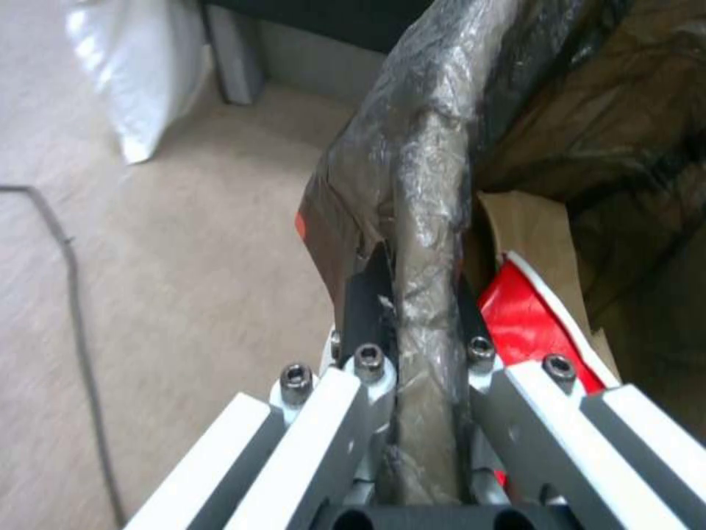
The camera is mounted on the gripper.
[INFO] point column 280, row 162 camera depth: 0.708 m.
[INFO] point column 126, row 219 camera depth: 0.641 m.
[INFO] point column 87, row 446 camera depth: 0.466 m.
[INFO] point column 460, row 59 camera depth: 0.117 m.
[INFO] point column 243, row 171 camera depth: 0.696 m.
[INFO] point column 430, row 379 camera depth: 0.091 m.
